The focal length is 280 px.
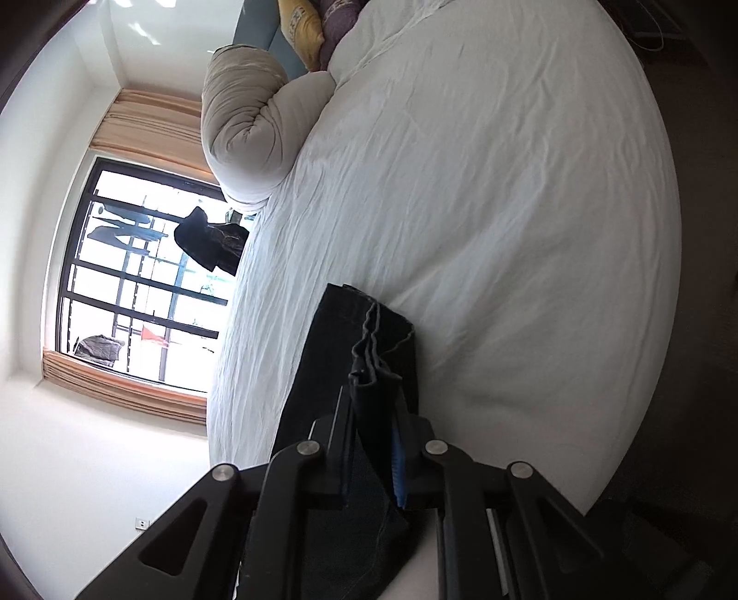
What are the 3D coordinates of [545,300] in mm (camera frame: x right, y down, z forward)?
(74, -8, 102)

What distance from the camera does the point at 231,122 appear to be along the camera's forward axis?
693 millimetres

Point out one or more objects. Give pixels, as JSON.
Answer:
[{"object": "pants", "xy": [365, 342]}]

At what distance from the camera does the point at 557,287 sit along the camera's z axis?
98 mm

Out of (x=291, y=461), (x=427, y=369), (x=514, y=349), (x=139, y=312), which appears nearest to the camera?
(x=291, y=461)

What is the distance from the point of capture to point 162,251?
7.715 ft

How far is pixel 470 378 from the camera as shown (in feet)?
0.42

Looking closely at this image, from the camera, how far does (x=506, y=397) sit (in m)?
0.11

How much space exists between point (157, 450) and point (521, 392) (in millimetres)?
2478

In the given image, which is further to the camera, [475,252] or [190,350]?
[190,350]

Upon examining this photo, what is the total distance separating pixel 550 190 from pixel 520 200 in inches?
0.68

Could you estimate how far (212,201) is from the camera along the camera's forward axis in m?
2.37

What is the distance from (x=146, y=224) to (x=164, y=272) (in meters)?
0.61

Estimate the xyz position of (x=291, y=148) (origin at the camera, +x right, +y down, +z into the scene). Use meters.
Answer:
(-0.265, -0.585, 0.817)

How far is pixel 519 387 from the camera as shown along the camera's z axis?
104mm

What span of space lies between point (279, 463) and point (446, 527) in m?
0.05

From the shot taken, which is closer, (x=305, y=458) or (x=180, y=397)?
(x=305, y=458)

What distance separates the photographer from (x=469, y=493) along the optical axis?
0.184 feet
